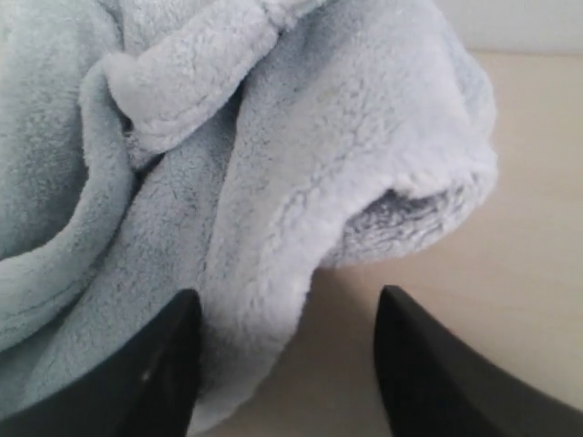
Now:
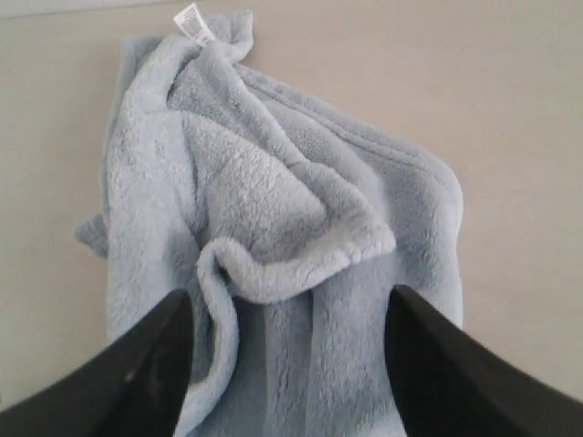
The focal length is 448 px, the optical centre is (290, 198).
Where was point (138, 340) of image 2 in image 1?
on the gripper
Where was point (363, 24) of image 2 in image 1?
out of view
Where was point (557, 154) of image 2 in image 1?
out of view
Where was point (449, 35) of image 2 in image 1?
out of view
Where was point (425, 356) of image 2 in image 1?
on the gripper
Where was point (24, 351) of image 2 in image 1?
out of view
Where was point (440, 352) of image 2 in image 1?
on the gripper
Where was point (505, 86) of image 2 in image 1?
out of view
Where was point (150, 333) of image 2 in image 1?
on the gripper
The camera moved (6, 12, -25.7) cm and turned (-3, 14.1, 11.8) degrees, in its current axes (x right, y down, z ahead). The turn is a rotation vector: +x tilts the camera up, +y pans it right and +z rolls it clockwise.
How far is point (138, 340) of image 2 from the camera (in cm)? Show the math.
Match in image 1: it moves with the camera, so can't triangulate
Estimated depth: about 8.8 cm
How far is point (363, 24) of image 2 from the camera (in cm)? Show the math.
Match in image 1: out of view, so can't triangulate
Estimated depth: about 36.6 cm
